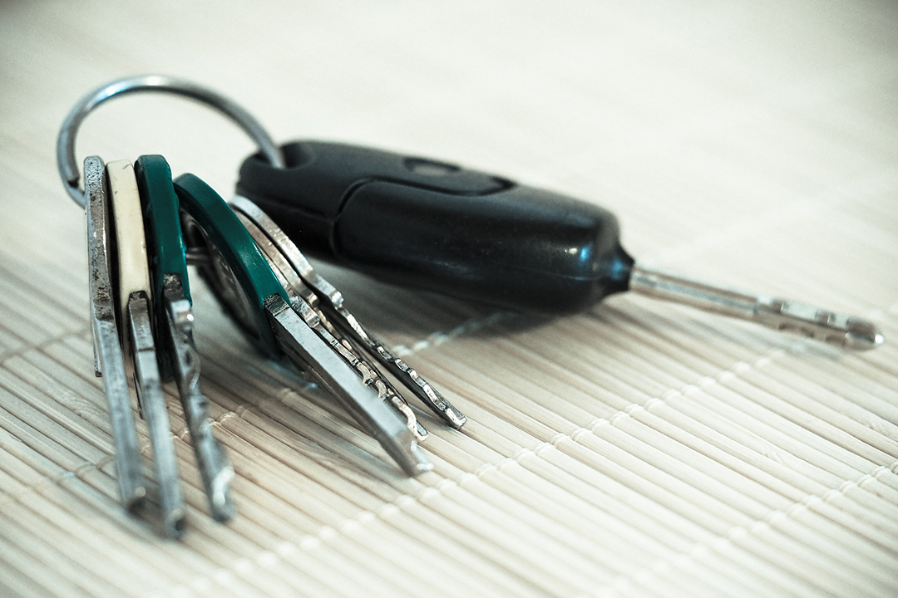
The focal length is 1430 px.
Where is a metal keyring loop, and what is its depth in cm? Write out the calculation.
Position in the image: (157, 87)
Endpoints: (60, 132), (245, 110)
Span in pixels = √((245 - 60)² + (132 - 110)²) = 186 px
Real span ≈ 2.8 cm
Distance = focal length × real span / span in pixels = 1430 × 2.8 / 186 = 21.5 cm
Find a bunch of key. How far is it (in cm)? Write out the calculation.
Position in the image: (251, 295)
Endpoints: (87, 217), (418, 473)
Span in pixels = √((418 - 87)² + (473 - 217)²) = 418 px
Real span ≈ 5.3 cm
Distance = focal length × real span / span in pixels = 1430 × 5.3 / 418 = 18.1 cm
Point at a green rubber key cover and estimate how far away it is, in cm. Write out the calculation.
Position in the image: (234, 249)
Endpoints: (189, 174), (280, 351)
Span in pixels = √((280 - 189)² + (351 - 174)²) = 199 px
Real span ≈ 2.6 cm
Distance = focal length × real span / span in pixels = 1430 × 2.6 / 199 = 18.7 cm
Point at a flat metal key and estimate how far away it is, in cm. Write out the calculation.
Position in the image: (144, 335)
Endpoints: (116, 164), (173, 534)
Span in pixels = √((173 - 116)² + (534 - 164)²) = 374 px
Real span ≈ 4.6 cm
Distance = focal length × real span / span in pixels = 1430 × 4.6 / 374 = 17.6 cm
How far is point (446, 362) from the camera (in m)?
0.207
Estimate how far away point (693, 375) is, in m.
0.207
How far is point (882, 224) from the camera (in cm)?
25.1
